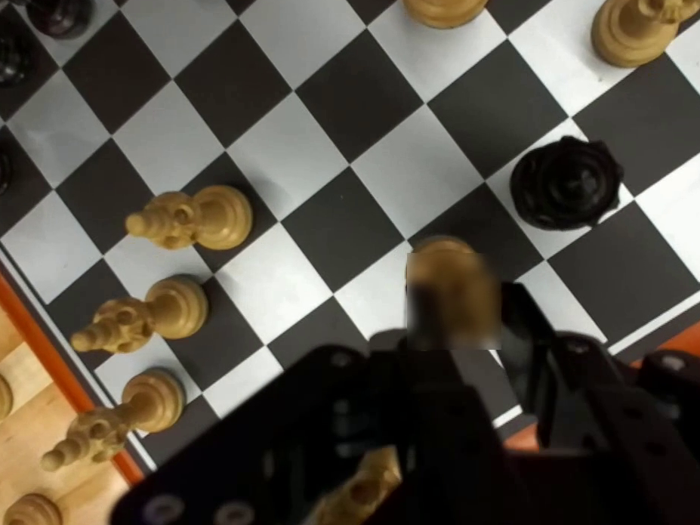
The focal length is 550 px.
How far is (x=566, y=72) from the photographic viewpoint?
209mm

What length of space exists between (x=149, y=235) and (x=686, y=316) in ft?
0.660

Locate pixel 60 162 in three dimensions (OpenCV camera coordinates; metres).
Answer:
(-0.136, -0.047, 0.266)

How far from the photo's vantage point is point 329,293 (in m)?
0.243

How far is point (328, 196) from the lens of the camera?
238mm

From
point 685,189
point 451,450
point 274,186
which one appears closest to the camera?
point 451,450

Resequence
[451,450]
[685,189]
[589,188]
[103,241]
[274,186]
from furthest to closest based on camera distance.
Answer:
[103,241]
[274,186]
[685,189]
[589,188]
[451,450]

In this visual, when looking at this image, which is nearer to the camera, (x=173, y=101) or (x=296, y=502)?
(x=296, y=502)

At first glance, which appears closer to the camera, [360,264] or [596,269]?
[596,269]

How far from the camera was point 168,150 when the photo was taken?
0.252 m

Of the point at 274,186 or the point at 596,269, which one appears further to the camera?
the point at 274,186

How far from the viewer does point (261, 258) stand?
0.248m

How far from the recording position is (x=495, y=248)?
0.223 m

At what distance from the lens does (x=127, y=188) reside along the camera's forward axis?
259 mm

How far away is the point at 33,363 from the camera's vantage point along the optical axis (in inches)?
11.95

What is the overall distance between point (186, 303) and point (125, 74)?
10.7cm

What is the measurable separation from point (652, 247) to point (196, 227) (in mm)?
172

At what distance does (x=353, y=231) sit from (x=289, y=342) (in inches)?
2.30

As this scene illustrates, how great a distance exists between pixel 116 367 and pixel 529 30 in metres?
0.237

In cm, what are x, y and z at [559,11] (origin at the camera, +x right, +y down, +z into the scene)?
(7.9, -9.5, 20.7)

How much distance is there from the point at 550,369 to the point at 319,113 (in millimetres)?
152

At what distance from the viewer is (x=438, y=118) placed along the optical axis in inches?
8.76

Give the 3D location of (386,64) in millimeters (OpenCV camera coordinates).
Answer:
(15, -81, 225)
